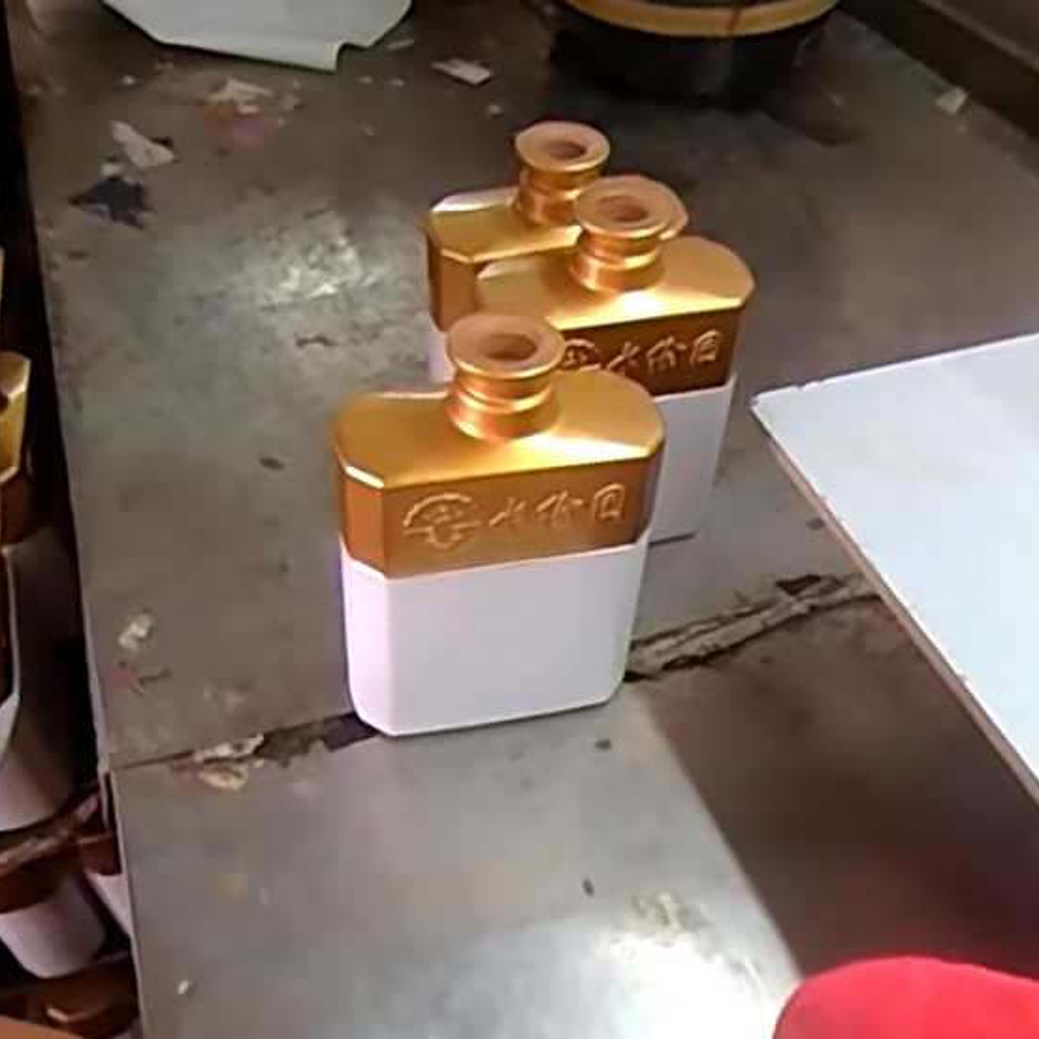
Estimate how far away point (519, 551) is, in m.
0.402
